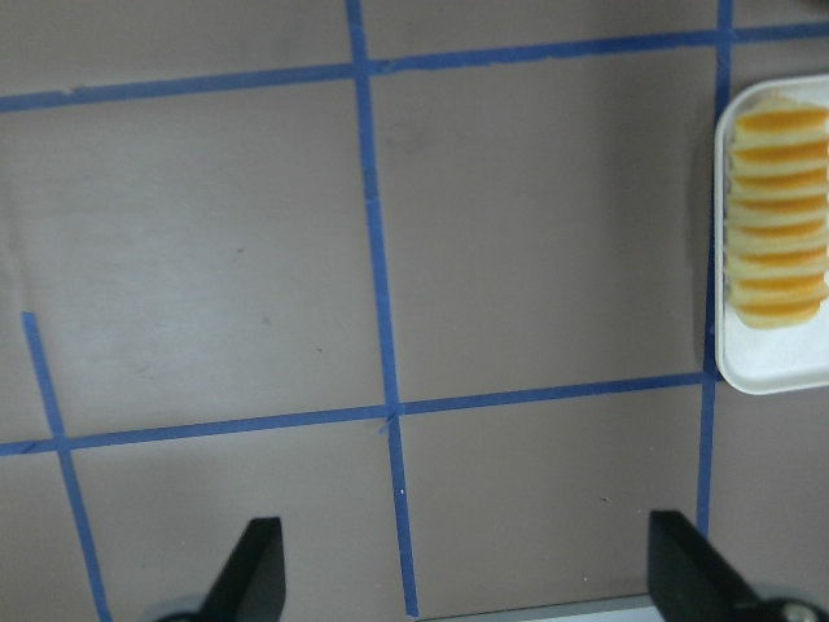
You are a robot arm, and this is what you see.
Q: Looking down the gripper's axis, how far ahead of the tips is the white tray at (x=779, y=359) (centimetres)?
A: 28.9
Q: Estimate the left/right move needed to align the gripper with the white tray. Answer in centimetres.
A: right: 25.7
